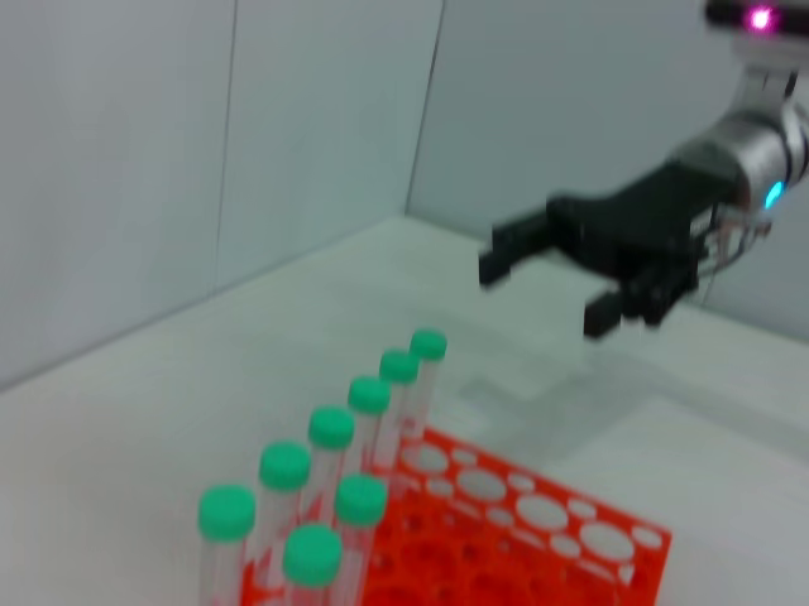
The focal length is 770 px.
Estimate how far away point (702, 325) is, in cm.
86.5
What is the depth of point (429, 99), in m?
0.971
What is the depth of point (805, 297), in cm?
86.7
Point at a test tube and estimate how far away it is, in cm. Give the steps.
Location: (312, 554)
Edge pixels: (283, 564), (340, 564)
Span in pixels = 340 - 283 = 57 px
Actual span: about 2.0 cm
Distance from the camera = focal length * actual span / span in pixels = 770 * 2.0 / 57 = 27.0 cm
